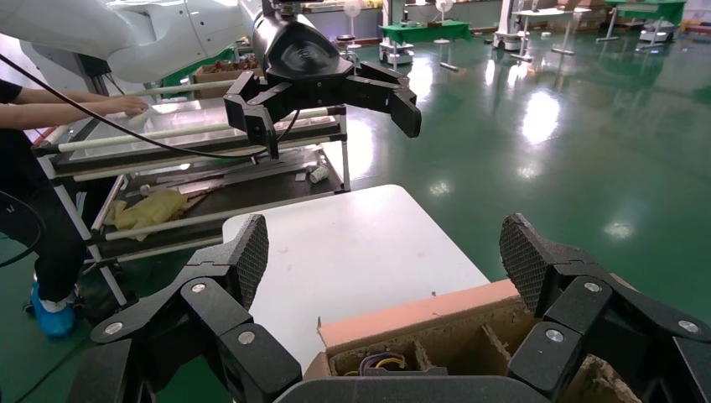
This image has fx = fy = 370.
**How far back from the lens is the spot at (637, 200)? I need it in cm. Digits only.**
234

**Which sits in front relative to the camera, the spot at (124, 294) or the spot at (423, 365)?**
spot at (423, 365)

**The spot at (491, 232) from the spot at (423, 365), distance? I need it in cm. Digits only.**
192

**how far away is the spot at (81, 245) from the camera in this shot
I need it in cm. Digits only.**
155

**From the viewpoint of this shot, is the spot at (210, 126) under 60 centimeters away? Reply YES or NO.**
NO.

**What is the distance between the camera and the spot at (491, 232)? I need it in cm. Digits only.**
219

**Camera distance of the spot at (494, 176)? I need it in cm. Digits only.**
269

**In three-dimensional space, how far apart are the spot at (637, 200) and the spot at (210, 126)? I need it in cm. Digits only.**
257

